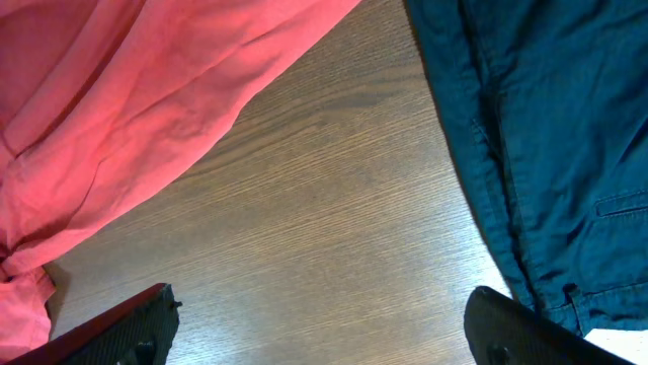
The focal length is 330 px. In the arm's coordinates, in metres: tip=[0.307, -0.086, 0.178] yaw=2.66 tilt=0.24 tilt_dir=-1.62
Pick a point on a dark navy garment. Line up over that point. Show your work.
Dark navy garment: at (537, 62)
Spot straight below the gripper: (345, 177)
Offset right in the picture ≈ 0.132 m
Offset up in the picture ≈ 0.089 m
Picture right, in the arm's axes = (cos(yaw), sin(yaw)) = (cos(2.66), sin(2.66)) = (-0.886, 0.463)
Picture up, in the arm's axes = (-sin(yaw), cos(yaw)) = (-0.463, -0.886)
Move = offset right × picture right + offset up × picture up = 0.132 × (-0.886, 0.463) + 0.089 × (-0.463, -0.886) = (-0.158, -0.018) m
New position = tip + move = (0.307, -0.086) + (-0.158, -0.018) = (0.149, -0.104) m
Length of the move = √((-0.158)² + (-0.018)²) = 0.159 m
Lined up to begin with (within 0.02 m)? 0.159 ≥ 0.02, so no
